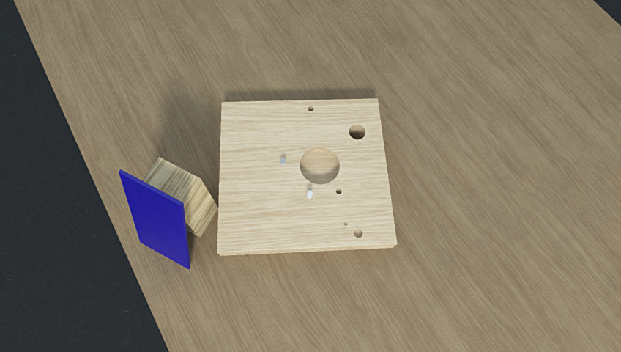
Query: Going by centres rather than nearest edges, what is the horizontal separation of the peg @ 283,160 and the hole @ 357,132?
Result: 11.0 cm.
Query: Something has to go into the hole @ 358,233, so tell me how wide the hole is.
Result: 1.1 cm.
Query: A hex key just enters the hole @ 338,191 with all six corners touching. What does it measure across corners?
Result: 0.8 cm.
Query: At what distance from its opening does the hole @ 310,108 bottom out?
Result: 0.8 cm.
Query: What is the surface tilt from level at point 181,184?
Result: 0°.
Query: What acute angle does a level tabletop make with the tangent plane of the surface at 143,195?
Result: 71°.
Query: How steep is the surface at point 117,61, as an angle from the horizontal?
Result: 0°.
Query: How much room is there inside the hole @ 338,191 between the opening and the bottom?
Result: 0.7 cm.
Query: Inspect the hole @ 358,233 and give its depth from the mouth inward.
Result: 0.5 cm.
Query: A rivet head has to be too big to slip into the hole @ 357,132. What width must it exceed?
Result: 2.3 cm.
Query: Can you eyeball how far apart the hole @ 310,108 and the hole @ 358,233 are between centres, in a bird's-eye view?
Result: 18.4 cm.
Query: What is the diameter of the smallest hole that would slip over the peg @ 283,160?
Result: 0.7 cm.
